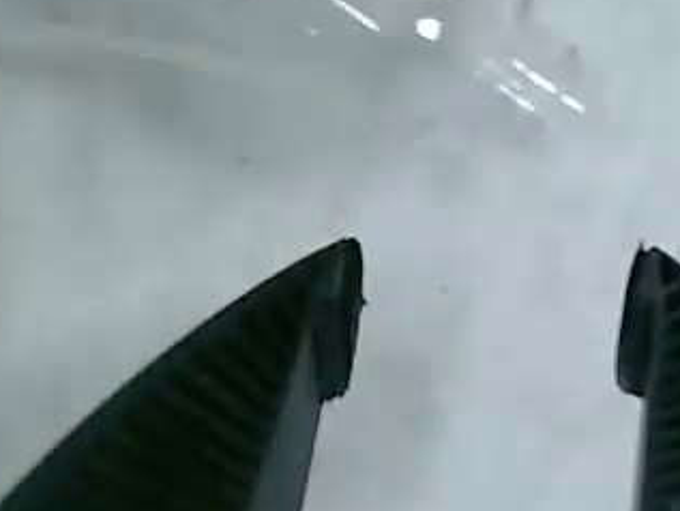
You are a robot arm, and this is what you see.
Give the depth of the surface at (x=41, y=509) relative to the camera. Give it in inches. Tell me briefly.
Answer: In camera coordinates, the surface at (x=41, y=509) has a depth of 3.6 inches.
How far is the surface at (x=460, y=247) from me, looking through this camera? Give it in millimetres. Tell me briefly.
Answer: From the lens, the surface at (x=460, y=247) is about 188 millimetres away.
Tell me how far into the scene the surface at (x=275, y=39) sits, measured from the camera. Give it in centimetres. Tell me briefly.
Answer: From the viewpoint of this photo, the surface at (x=275, y=39) is 18.1 centimetres away.
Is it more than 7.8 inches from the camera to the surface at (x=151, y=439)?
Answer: no
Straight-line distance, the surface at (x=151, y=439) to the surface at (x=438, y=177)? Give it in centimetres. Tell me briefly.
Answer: A string stretched from the surface at (x=151, y=439) to the surface at (x=438, y=177) would measure 9.7 centimetres.
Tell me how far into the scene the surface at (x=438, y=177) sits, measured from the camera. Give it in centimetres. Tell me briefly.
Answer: Seen from the camera, the surface at (x=438, y=177) lies at a depth of 18.5 centimetres.
